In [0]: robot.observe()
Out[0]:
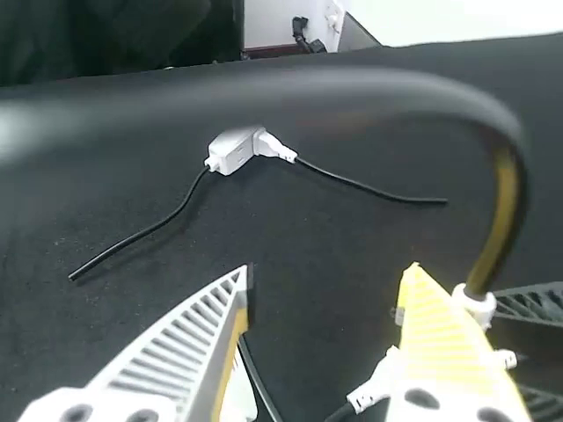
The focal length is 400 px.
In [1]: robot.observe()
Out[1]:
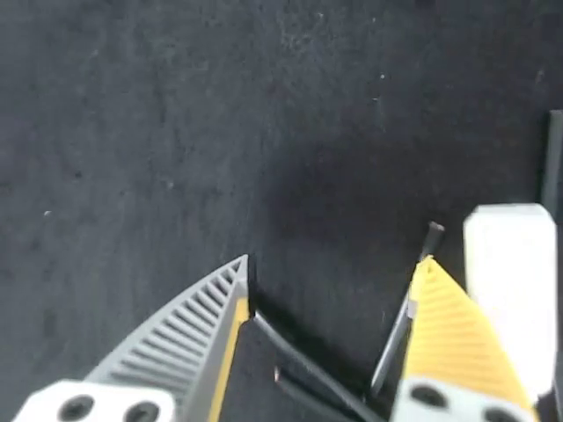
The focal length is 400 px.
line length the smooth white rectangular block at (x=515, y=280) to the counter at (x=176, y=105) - 0.109 m
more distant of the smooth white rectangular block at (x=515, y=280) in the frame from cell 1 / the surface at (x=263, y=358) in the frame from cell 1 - the surface at (x=263, y=358) in the frame from cell 1
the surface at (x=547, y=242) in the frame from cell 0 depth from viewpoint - 0.302 m
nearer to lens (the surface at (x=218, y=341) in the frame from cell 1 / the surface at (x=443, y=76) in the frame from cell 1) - the surface at (x=218, y=341) in the frame from cell 1
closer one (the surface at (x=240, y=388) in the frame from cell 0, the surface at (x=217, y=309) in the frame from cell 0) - the surface at (x=217, y=309) in the frame from cell 0
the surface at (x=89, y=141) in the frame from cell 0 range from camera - 0.350 m
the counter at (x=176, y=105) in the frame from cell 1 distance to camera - 0.123 m
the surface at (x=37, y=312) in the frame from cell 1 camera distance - 0.145 m
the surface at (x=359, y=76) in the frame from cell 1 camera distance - 0.120 m
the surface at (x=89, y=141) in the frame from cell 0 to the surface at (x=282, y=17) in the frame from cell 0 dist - 1.499 m
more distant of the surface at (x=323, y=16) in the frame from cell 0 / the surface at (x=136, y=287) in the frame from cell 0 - the surface at (x=323, y=16) in the frame from cell 0
